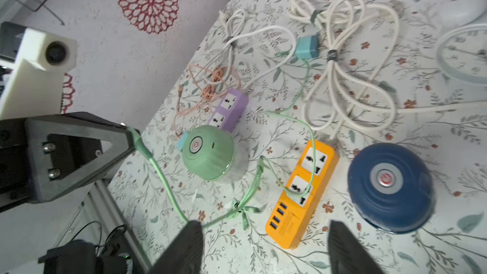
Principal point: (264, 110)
**Question:** Please provide the x, y, z coordinates, in centimetres, of the mint green grinder in a frame centered at the closed fingertips of the gripper and aligned with the camera (x right, y forward, z up).
**Answer:** (-8.5, 28.5, -2.9)

